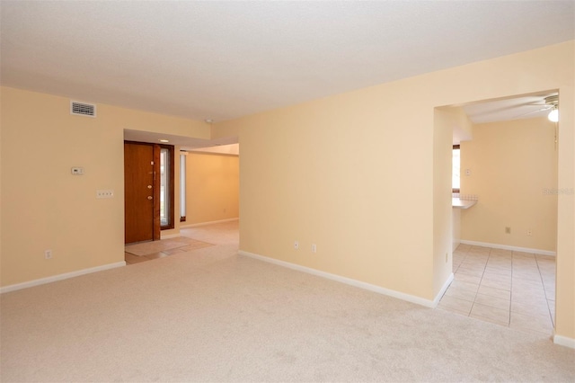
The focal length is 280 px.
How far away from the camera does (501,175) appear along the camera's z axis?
539 centimetres

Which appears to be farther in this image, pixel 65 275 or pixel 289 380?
pixel 65 275

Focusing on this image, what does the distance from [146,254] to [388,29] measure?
5.24 m

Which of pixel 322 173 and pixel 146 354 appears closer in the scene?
pixel 146 354

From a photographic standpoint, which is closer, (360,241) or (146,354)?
(146,354)

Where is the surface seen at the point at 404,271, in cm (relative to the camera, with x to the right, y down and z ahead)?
(136, 92, 320)

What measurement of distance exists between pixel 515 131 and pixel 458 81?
140 inches

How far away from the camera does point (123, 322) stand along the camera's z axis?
268cm

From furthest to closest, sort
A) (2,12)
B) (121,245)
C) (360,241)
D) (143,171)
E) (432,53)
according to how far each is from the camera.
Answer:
(143,171) → (121,245) → (360,241) → (432,53) → (2,12)

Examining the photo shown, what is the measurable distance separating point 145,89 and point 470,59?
11.9ft

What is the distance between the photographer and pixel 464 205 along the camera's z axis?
486 cm

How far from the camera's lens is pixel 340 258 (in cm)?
378

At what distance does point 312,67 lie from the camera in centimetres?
281

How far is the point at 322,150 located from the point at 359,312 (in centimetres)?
213

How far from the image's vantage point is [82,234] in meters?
4.12

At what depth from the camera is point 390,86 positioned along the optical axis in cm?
324

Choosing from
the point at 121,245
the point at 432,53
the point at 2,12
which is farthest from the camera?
the point at 121,245

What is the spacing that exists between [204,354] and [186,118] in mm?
4268

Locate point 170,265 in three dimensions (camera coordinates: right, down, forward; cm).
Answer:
(-191, 121, 450)

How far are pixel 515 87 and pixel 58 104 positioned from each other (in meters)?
5.41

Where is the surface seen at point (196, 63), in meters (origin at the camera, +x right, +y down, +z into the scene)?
(-0.89, -1.25, 2.70)

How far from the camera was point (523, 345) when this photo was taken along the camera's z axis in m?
2.32

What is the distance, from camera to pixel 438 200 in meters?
3.20
